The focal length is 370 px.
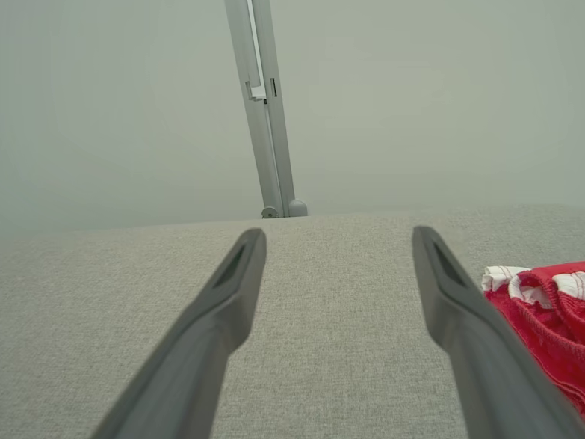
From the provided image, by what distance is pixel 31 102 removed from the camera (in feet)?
2.501

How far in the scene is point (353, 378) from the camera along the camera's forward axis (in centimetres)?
26.1

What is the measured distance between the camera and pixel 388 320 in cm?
30.3

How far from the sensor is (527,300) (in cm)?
27.2

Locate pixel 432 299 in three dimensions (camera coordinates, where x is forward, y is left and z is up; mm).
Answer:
(85, -33, -19)

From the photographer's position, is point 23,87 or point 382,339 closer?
point 382,339

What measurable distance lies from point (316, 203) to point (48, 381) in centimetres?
58.9

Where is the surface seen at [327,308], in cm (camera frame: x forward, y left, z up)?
(32.3, -3.1, -7.8)

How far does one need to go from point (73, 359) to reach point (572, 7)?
0.840 metres

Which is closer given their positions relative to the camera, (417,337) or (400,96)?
(417,337)

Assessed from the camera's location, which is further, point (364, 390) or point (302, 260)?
point (302, 260)

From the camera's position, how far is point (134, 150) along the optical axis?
0.786 metres

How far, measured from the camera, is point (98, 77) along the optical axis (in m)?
0.721

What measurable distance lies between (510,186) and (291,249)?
0.561 metres

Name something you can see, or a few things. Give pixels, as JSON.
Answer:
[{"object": "gathered white-edged band", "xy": [583, 285]}]

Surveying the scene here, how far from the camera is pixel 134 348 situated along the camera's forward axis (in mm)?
313

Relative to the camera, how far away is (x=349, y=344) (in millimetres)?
286

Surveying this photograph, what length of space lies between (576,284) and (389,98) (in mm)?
511
